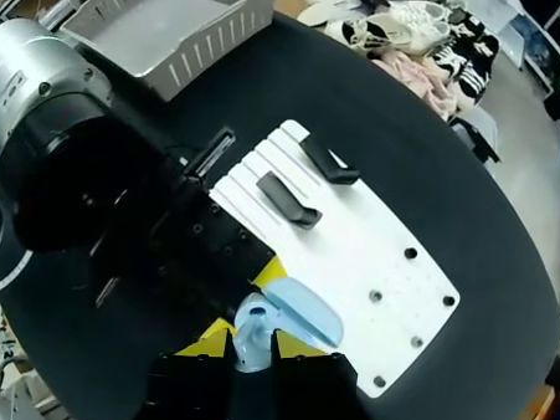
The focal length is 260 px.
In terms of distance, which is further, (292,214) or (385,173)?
(385,173)

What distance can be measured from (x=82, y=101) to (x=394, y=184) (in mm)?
296

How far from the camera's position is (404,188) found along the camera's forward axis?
284 mm

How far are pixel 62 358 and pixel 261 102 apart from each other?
1.454 feet

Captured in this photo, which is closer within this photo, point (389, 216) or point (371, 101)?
point (389, 216)

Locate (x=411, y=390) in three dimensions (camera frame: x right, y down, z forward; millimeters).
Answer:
(168, 212, 233)

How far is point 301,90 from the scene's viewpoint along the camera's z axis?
1.017 ft

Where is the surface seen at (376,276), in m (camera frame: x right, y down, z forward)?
(0.103, 0.067, 0.255)

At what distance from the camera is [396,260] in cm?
25.9

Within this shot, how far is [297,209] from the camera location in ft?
0.805

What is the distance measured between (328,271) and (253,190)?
0.369 ft

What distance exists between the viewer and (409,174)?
0.288 meters

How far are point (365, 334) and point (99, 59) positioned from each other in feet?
1.908

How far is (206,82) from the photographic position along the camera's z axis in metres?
0.312

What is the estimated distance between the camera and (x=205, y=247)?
0.132m

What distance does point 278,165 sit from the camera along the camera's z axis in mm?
278

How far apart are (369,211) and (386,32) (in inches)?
21.55

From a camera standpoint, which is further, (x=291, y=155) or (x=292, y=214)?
(x=291, y=155)

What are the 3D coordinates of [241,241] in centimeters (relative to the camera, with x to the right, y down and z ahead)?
(-2.0, 1.6, 13.3)

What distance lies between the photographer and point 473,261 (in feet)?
0.878

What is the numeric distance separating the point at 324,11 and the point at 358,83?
1.748 ft
